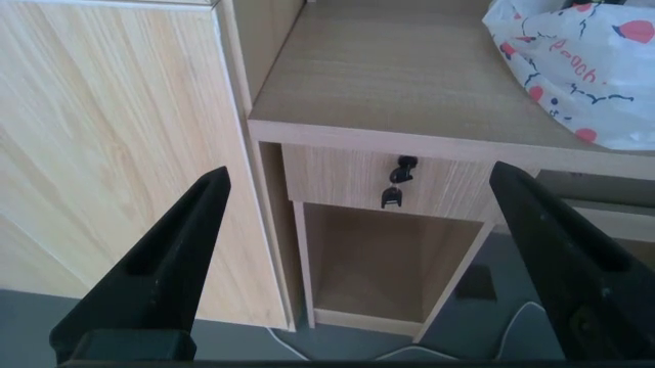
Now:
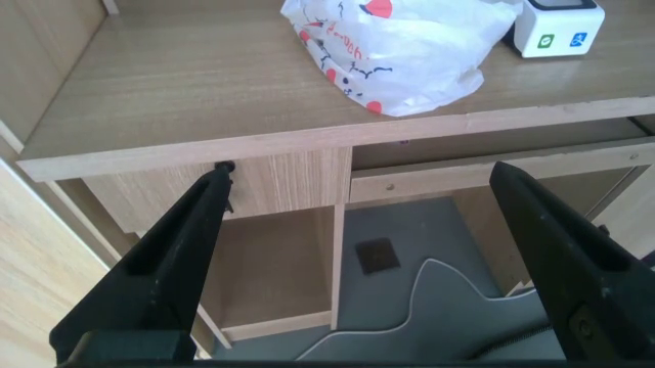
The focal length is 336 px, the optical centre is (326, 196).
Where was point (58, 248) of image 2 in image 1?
[235, 200]
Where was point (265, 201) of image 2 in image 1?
[425, 203]
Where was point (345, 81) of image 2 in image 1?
[553, 101]
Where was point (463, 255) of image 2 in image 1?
hidden
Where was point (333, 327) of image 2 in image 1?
[416, 340]
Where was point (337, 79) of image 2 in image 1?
[543, 98]
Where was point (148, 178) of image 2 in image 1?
[335, 157]
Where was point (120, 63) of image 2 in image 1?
[321, 48]
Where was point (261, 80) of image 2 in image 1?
[456, 85]
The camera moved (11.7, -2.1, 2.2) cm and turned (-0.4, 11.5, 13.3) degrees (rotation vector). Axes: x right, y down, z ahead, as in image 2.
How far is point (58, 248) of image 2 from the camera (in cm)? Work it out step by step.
In image 1: (235, 200)
Lens distortion: small
Without the rotation = (235, 200) rotated by (0.4, -11.5, -13.3) degrees = (162, 229)
Shift in x = 162 − 58 = 104 px
Pixels from centre = 162 − 326 = -164 px
Depth = (focal length × move right − pixels from centre × move ahead) / shift = (336 × 11.7 − (-164) × 2.2) / 104 = (3931.2 − (-360.8)) / 104 = 4292 / 104 = 41.3 cm
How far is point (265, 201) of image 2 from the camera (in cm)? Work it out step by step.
In image 1: (425, 203)
Lens distortion: small
Without the rotation = (425, 203) rotated by (0.4, -11.5, -13.3) degrees = (354, 186)
Shift in x = 354 − 265 = 89 px
Pixels from centre = 354 − 326 = 28 px
Depth = (focal length × move right − pixels from centre × move ahead) / shift = (336 × 11.7 − 28 × 2.2) / 89 = (3931.2 − 61.6) / 89 = 3869.6 / 89 = 43.5 cm
